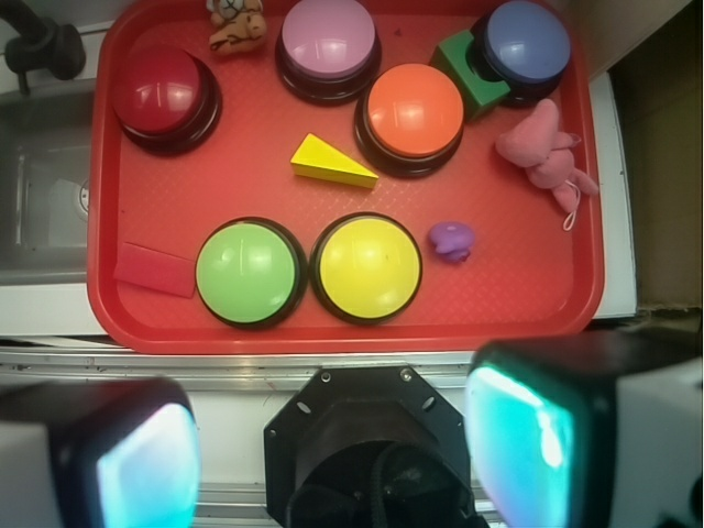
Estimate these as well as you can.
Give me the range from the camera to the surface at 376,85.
Roughly 0.264 m.

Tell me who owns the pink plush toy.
Can't tell from the photo

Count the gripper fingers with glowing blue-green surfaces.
Two

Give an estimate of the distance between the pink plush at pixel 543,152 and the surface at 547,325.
Roughly 0.135 m.

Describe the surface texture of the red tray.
Fine, slightly bumpy texture

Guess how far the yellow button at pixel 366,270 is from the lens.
Roughly 0.257 m.

